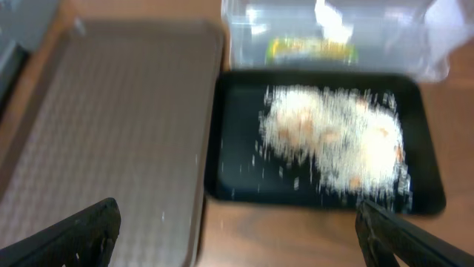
How far must I push the gripper forward so the fingertips line up with the black tray at <235, 182>? (in metres)
0.192 m
